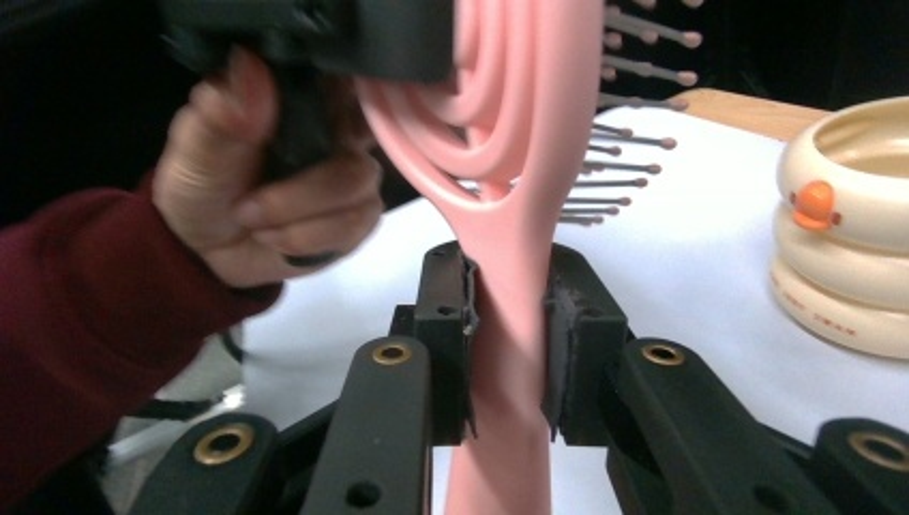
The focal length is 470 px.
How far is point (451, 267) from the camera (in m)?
0.084
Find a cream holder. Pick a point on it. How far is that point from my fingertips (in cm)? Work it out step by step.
Where the fingertips would meet: at (490, 292), depth ≈ 11.2 cm
Cream holder: at (841, 265), depth ≈ 21.4 cm
Ahead = object depth - fingertip depth = 21.4 - 11.2 = 10.2 cm
Right of the fingertips ≈ 17.2 cm
Down from the fingertips ≈ -0.5 cm
Straight-line distance = √(ahead² + right² + down²) = √(10.2² + 17.2² + (-0.5)²) = 20.0 cm
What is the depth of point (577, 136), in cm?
6.6
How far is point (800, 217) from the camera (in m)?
0.216
